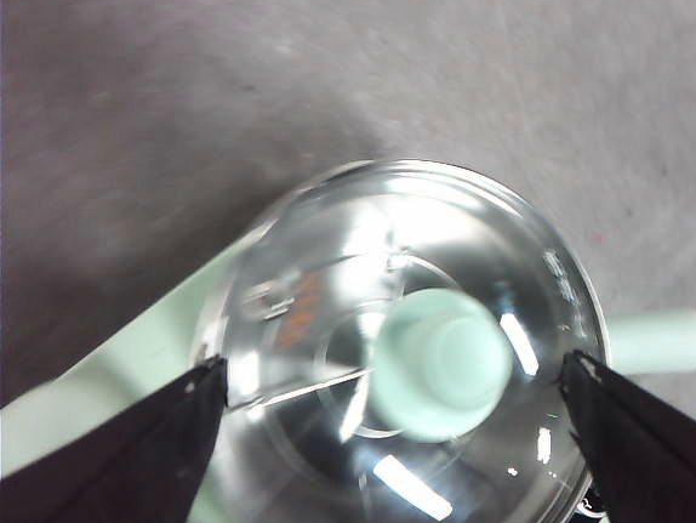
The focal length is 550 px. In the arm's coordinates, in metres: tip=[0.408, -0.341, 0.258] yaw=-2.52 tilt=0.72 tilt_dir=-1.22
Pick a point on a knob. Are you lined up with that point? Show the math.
Knob: pixel (439, 363)
Spot straight below the gripper: (313, 407)
Gap right in the image ~ 0.020 m
Gap up in the image ~ 0.006 m
Image right, in the arm's axes = (cos(yaw), sin(yaw)) = (cos(-2.52), sin(-2.52)) = (-0.813, -0.582)
Image up, in the arm's axes = (-sin(yaw), cos(yaw)) = (0.582, -0.813)
Move = gap right * image right + gap up * image up = 0.020 * (-0.813, -0.582) + 0.006 * (0.582, -0.813) = (-0.013, -0.017) m
Goal = tip + move = (0.408, -0.341) + (-0.013, -0.017) = (0.395, -0.358) m
Distance to move = sqrt((-0.013)**2 + (-0.017)**2) = 0.021 m
Lined up (within 0.02 m)? 0.021 >= 0.02, so no
